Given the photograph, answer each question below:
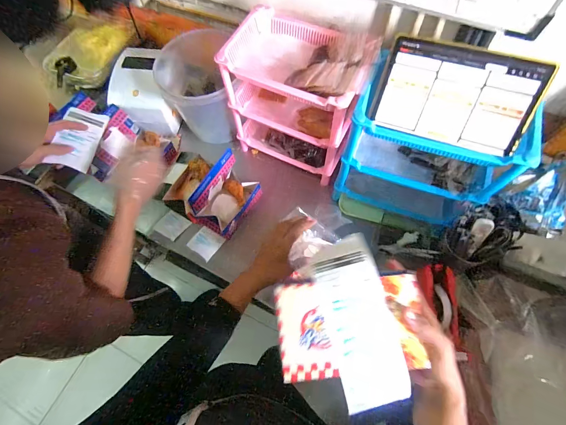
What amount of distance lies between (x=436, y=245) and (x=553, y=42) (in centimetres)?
45.2

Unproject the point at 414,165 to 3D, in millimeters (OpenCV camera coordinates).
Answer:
(310, -111, 708)

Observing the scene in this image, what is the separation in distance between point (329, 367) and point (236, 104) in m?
0.62

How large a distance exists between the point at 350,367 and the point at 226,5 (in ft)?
2.82

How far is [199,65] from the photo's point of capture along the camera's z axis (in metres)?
0.88

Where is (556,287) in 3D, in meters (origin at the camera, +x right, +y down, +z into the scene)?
(0.584, 0.158, 0.661)

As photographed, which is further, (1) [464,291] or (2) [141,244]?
(2) [141,244]

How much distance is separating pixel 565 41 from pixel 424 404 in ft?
2.21

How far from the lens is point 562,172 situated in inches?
22.83

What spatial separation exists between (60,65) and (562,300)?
142.1cm

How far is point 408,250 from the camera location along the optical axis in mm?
730

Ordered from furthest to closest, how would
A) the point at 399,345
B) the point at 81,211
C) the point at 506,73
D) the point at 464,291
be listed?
the point at 81,211 > the point at 464,291 > the point at 506,73 > the point at 399,345

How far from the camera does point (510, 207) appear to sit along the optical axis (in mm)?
631

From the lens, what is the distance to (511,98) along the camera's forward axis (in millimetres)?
509

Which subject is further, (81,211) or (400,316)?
(81,211)

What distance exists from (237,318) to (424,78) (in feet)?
1.76

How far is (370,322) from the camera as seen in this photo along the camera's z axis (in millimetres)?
373

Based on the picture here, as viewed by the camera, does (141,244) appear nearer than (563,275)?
No

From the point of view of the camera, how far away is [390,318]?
1.223 feet

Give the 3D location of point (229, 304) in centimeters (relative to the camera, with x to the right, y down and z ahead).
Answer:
(-9.1, 15.3, 49.5)

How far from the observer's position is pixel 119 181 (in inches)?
21.68

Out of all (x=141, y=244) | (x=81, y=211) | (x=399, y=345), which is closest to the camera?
(x=399, y=345)

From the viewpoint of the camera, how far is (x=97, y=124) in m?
0.61
